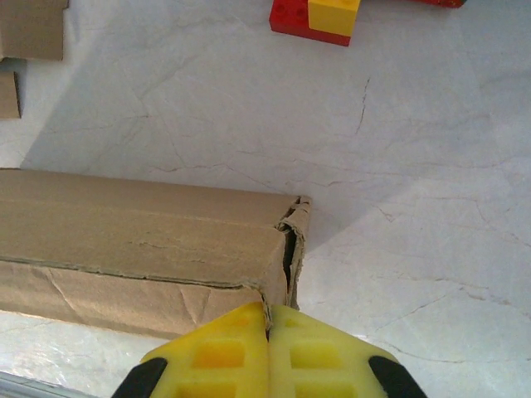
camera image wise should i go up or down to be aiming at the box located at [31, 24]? up
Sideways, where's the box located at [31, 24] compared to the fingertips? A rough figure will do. left: 0.21 m
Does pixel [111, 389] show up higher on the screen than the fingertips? no
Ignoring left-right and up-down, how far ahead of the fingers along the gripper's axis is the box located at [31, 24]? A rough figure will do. 0.26 m
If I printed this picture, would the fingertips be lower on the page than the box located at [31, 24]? yes
